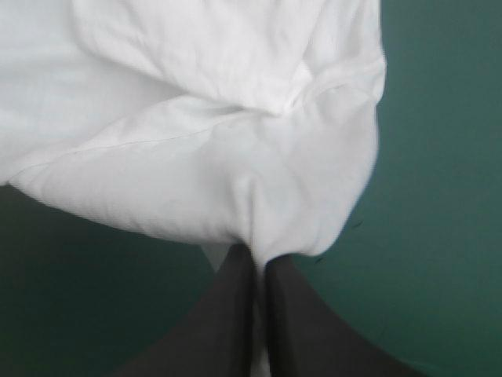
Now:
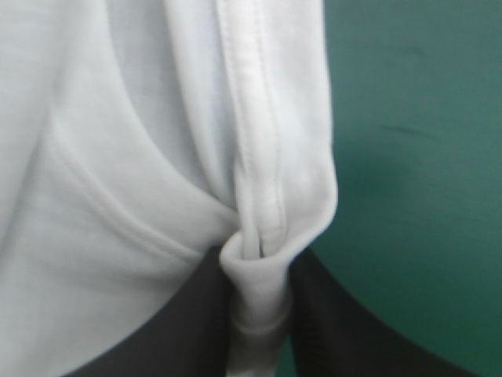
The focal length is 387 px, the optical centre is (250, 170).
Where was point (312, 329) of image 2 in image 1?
on the gripper
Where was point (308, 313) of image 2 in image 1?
on the gripper
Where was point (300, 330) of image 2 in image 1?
on the gripper
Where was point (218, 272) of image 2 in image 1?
on the gripper
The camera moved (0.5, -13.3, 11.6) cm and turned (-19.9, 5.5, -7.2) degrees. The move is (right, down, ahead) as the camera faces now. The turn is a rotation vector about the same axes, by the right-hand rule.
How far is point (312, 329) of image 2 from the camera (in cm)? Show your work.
In image 1: it moves with the camera, so can't triangulate
Depth ≈ 8.0 cm
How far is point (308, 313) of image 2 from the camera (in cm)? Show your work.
In image 1: it moves with the camera, so can't triangulate
Depth ≈ 8.5 cm
